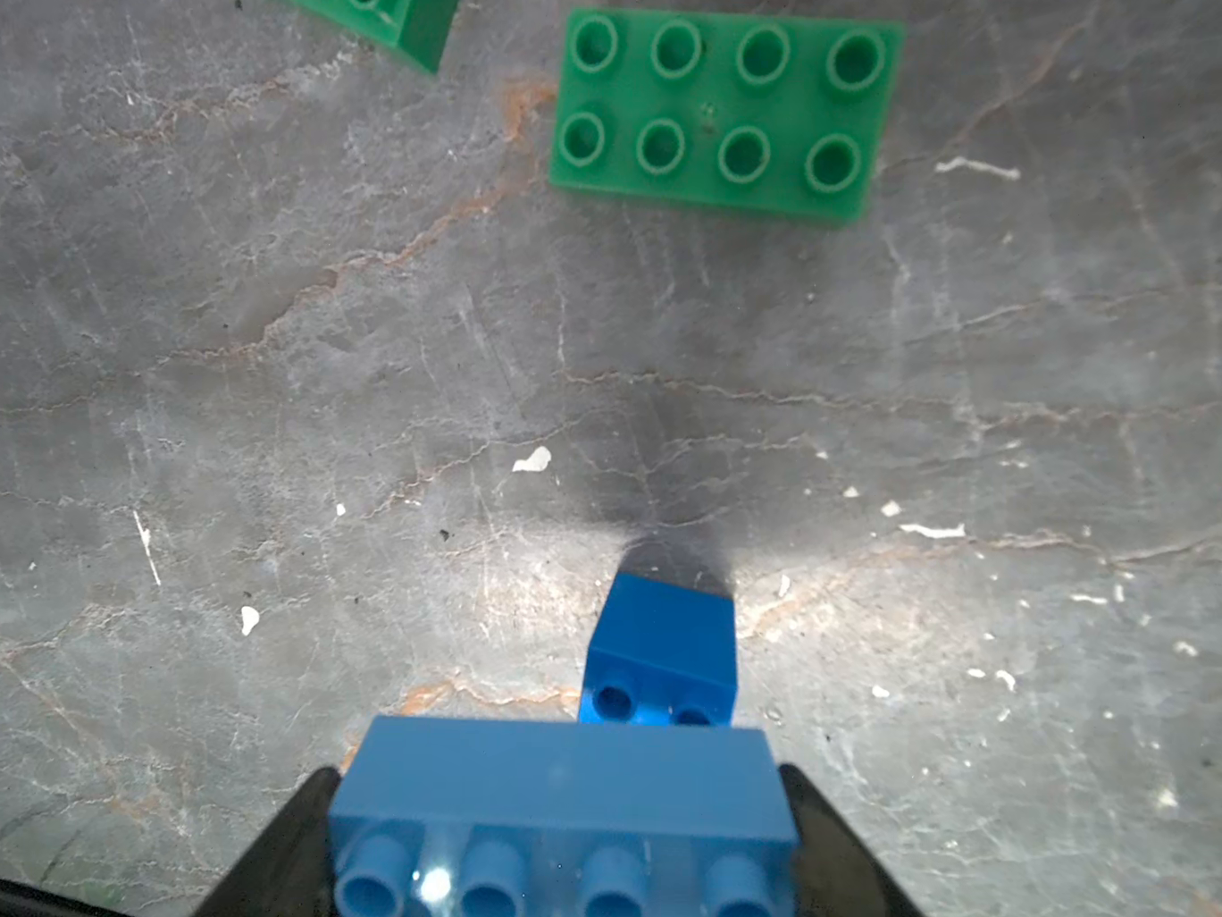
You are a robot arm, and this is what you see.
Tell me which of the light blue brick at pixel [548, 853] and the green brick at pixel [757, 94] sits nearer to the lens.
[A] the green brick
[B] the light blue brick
[B] the light blue brick
